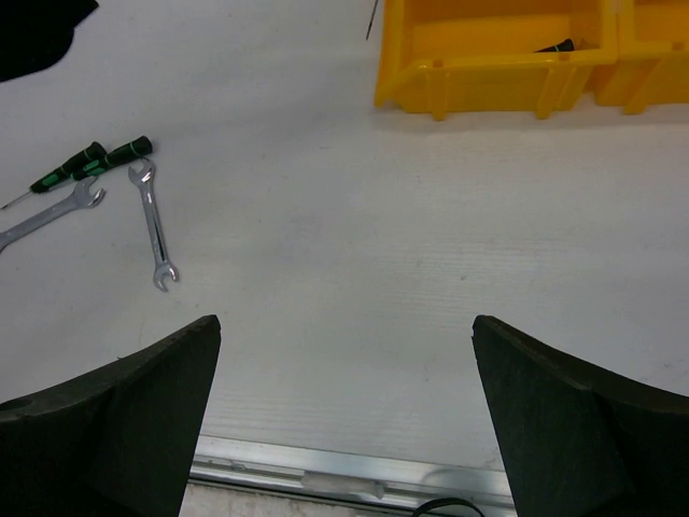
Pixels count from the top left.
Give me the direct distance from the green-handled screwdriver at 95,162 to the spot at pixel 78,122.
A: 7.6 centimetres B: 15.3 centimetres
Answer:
A
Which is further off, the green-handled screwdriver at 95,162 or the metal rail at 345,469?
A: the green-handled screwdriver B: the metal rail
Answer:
A
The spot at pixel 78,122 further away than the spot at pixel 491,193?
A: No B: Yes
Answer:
B
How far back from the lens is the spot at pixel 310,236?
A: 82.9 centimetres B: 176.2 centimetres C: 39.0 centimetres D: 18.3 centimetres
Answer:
C
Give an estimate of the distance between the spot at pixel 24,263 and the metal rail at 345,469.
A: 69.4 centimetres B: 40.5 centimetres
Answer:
B
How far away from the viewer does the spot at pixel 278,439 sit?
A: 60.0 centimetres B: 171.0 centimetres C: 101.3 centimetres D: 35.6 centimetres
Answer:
D
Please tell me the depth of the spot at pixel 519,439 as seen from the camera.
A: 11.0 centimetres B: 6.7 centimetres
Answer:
A
